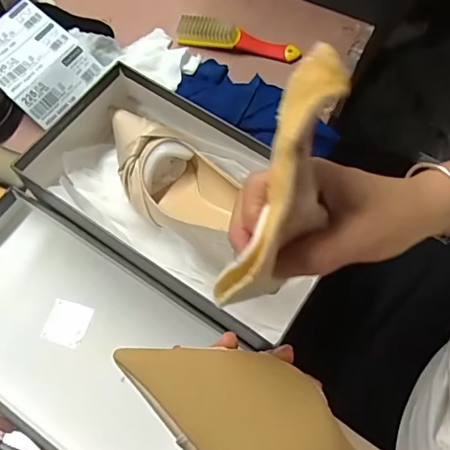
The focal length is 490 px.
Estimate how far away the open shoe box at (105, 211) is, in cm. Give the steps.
Opposite edges: (66, 114), (315, 287)
True size parallel to the image plane ≈ 30.5 cm
Apparent size = √((315 − 66)² + (287 − 114)²) = 303 px
Depth = focal length × true size / apparent size = 490 × 30.5 / 303 = 49.3 cm
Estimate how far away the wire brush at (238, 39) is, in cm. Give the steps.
Opposite edges: (176, 29), (301, 50)
True size parallel to the image plane ≈ 16.1 cm
Apparent size = √((301 − 176)² + (50 − 29)²) = 127 px
Depth = focal length × true size / apparent size = 490 × 16.1 / 127 = 62.1 cm
